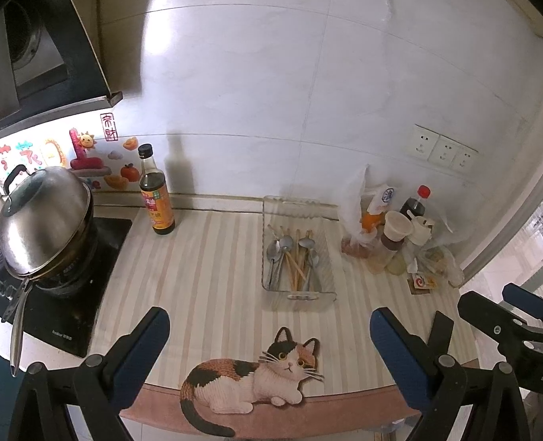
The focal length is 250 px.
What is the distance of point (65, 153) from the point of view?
504 mm

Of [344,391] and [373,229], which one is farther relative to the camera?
[373,229]

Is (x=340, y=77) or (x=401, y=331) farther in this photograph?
(x=340, y=77)

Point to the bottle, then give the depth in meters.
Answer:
[156, 194], 0.501 meters

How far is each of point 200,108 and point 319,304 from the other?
477 millimetres

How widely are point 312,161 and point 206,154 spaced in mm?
256

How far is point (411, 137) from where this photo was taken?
507mm

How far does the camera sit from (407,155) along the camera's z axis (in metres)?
0.546

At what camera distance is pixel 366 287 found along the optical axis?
0.561 meters

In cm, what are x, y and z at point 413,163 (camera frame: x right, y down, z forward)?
(37.4, -15.7, 56.2)

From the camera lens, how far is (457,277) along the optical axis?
21.13 inches

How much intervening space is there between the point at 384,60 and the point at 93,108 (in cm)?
58.9

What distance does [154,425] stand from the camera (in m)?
0.294

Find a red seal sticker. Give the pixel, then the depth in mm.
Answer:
(108, 125), 473 mm

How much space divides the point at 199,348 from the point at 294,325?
0.661ft

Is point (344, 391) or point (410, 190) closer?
point (344, 391)

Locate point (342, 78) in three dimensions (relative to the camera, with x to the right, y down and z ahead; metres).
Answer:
(0.144, -0.291, 0.423)

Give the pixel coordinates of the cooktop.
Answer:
(63, 318)

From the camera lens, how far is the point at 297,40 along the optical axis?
14.59 inches

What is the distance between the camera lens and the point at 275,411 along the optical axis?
35.0cm
